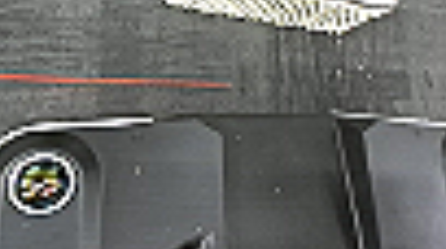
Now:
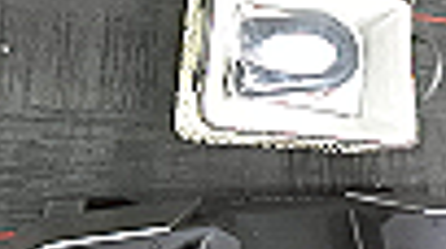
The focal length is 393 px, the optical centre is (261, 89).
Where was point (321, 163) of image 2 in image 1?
[304, 42]
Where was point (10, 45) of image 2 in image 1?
out of view
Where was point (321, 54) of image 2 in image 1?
out of view
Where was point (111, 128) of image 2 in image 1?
out of view
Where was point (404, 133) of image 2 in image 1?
out of view
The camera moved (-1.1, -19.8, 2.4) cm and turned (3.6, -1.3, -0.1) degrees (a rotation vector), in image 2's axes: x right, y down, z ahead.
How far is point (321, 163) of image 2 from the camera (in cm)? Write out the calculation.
In image 1: (304, 42)
Lens distortion: small
With the camera's turn undone = (304, 42) rotated by (-3.6, 1.3, 0.1) degrees = (313, 67)
Disparity in y = 67 - 163 = -96 px
Pixels from centre = 67 - 89 = -22 px
Depth = (focal length · move down - pixels from centre · move ahead) / disparity = (393 · (-19.8) - (-22) · 2.4) / (-96) = (-7781.4 - (-52.8)) / (-96) = -7728.6 / (-96) = 80.5 cm
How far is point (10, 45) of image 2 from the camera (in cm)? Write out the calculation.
In image 1: out of view, so can't triangulate
Depth by eye ≈ 63.3 cm
